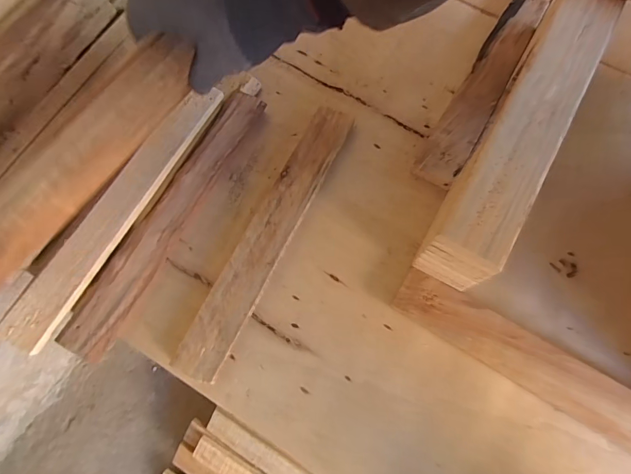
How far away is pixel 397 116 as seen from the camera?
0.482m

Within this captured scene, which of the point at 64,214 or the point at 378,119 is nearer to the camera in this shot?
the point at 64,214

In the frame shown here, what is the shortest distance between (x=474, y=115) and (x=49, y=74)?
48.0cm

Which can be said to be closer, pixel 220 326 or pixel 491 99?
pixel 220 326

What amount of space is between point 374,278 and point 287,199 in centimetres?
13.4

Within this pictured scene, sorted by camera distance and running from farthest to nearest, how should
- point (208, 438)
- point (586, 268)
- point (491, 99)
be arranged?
point (208, 438) > point (491, 99) > point (586, 268)

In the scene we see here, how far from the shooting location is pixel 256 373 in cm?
38.2

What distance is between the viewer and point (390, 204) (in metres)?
0.434

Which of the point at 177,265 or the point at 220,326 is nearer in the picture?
the point at 220,326

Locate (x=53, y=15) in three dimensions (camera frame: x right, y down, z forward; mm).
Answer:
(-268, -226, 384)

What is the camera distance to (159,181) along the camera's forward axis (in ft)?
1.406

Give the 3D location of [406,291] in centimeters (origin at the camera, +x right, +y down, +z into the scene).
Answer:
(9.6, 5.8, 38.8)

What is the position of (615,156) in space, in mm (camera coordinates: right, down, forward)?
(365, -98, 442)

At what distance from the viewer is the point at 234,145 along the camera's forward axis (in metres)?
0.451

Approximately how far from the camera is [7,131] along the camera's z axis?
1.246ft

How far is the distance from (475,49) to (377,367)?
0.436 meters

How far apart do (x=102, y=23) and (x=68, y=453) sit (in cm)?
96.5

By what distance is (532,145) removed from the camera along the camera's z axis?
327 mm

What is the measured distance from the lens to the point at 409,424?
0.357 m

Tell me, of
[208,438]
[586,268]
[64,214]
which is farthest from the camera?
[208,438]

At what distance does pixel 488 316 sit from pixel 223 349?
0.896 ft

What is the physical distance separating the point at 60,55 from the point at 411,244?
0.429m

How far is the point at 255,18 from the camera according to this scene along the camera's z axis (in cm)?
29.9
